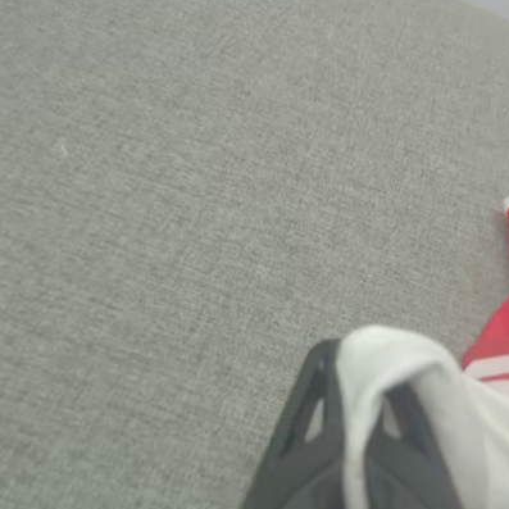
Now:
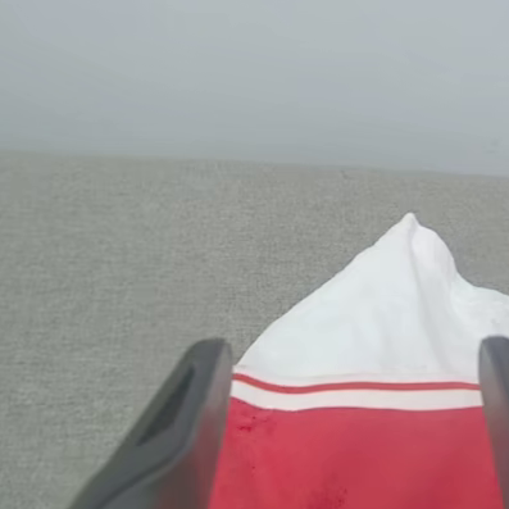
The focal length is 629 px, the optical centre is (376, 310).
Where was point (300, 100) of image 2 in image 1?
out of view
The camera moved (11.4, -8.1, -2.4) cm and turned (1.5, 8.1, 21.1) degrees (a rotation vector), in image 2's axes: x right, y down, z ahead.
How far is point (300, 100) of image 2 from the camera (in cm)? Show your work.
Same point in image 1: out of view, so can't triangulate
Estimated depth ≈ 55.4 cm
